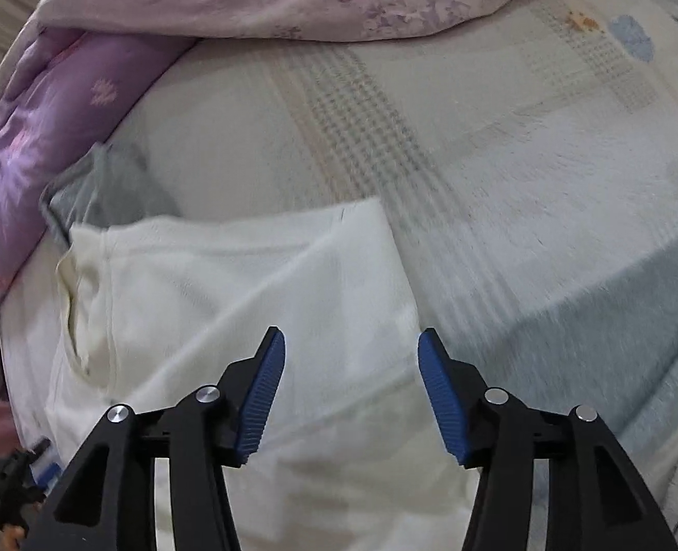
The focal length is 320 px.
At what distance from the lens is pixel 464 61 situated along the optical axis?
7.42 inches

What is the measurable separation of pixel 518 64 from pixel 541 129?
63 millimetres

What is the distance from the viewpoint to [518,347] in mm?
160

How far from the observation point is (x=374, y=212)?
0.18 m

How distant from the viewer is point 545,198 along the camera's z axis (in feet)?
0.55

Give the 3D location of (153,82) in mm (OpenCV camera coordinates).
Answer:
(-215, -215, 265)

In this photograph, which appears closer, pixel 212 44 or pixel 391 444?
pixel 391 444

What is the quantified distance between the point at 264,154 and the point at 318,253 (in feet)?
0.32

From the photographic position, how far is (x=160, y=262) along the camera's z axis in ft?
0.64

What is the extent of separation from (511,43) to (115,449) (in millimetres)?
326

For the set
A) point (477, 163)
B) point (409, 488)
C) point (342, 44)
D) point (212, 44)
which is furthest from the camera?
point (212, 44)

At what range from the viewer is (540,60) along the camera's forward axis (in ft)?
0.56

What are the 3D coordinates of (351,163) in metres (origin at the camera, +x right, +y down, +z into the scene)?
(0.008, -0.075, 0.204)

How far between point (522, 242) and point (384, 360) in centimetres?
10.8

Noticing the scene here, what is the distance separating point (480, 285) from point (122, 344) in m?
0.24

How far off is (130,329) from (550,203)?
0.29m

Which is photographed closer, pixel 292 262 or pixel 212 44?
pixel 292 262

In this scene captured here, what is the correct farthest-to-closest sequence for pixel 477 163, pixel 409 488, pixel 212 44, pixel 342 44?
pixel 212 44 → pixel 342 44 → pixel 477 163 → pixel 409 488

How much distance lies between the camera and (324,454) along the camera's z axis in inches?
6.40

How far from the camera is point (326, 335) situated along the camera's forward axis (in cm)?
17.3

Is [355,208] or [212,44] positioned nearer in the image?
[355,208]

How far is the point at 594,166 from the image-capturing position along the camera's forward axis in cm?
15.6

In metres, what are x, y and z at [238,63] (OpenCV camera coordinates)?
(-0.098, -0.198, 0.240)
